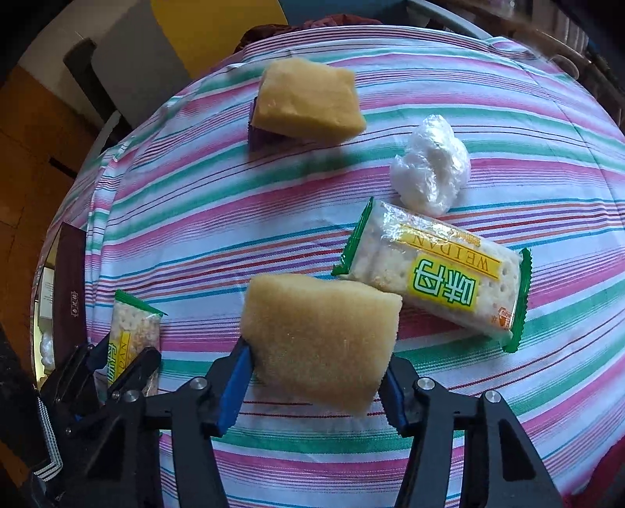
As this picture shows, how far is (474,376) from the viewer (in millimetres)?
99

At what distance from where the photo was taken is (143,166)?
0.229 metres

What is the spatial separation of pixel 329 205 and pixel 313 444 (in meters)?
0.146

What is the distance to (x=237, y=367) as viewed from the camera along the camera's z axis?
0.086m

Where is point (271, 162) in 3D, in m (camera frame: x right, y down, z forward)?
(-0.031, -0.087, 0.174)

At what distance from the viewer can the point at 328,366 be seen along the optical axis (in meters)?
0.083

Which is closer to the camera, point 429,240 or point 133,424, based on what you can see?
point 133,424

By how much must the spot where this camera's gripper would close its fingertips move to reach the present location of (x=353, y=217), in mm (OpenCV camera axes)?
(25, -71, 14)

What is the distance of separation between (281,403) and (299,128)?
0.165 metres

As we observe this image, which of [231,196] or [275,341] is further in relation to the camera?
[231,196]

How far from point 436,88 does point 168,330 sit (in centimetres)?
31.8

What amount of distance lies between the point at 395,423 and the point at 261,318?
0.065 metres

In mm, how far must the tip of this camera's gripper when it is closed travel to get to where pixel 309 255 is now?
49

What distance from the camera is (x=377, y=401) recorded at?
4.38 inches

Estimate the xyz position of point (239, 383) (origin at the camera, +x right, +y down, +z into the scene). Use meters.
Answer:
(-0.028, 0.043, 0.084)

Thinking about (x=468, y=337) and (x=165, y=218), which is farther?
(x=165, y=218)

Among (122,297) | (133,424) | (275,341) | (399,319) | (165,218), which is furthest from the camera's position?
(165,218)

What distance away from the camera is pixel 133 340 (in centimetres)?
13.7

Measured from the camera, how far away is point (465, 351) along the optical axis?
0.105 metres

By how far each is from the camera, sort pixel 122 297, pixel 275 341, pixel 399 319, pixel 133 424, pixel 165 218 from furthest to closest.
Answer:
1. pixel 165 218
2. pixel 122 297
3. pixel 399 319
4. pixel 275 341
5. pixel 133 424

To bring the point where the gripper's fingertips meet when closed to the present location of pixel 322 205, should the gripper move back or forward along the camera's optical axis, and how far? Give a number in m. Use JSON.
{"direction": "forward", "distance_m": 0.022}

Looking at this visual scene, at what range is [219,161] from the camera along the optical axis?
19.0cm

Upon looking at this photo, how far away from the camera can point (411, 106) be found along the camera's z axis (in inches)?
6.14

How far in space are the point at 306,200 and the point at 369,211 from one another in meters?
0.046

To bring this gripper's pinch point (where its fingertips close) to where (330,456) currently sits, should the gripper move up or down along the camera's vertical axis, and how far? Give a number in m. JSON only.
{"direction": "down", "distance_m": 0.067}

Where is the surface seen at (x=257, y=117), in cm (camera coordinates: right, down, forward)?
(-3.2, -9.4, 12.1)

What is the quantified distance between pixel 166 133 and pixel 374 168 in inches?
10.24
